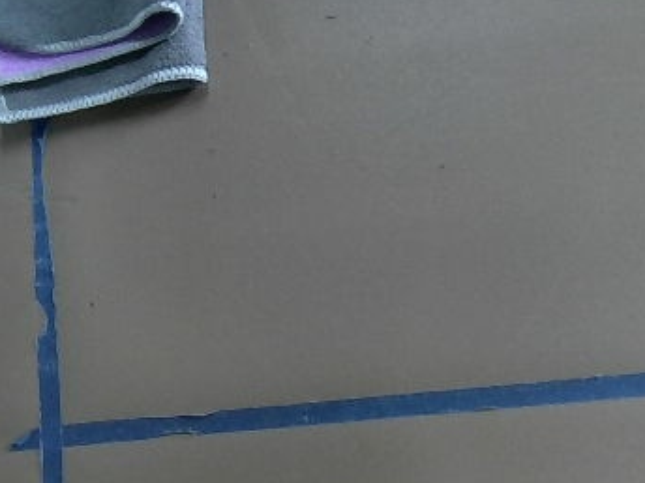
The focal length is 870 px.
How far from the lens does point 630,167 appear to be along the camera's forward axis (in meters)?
0.38

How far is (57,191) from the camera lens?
402 millimetres

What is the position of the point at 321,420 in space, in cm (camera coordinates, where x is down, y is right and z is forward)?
(7.7, 0.0, 37.0)

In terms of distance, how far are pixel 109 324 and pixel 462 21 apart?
0.21 metres

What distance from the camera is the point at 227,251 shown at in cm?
38.8

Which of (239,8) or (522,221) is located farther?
(239,8)

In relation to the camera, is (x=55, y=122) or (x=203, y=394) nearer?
(x=203, y=394)

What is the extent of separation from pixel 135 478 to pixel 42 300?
0.300 ft

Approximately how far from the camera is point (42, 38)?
0.40 m

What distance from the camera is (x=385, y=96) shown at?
1.288 feet

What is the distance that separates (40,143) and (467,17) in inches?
8.05

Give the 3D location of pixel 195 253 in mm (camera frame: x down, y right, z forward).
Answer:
(6, -57, 389)

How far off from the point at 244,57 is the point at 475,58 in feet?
0.34

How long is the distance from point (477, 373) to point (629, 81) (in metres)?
0.14

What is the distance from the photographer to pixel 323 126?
39.4 cm

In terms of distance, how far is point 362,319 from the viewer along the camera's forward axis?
14.79 inches

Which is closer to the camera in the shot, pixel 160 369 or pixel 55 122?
pixel 160 369

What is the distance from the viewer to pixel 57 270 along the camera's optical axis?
1.295ft

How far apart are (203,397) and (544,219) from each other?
0.17 meters

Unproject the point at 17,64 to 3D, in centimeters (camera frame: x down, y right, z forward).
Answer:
(-8.1, -13.9, 40.0)

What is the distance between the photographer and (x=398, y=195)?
38.4 centimetres
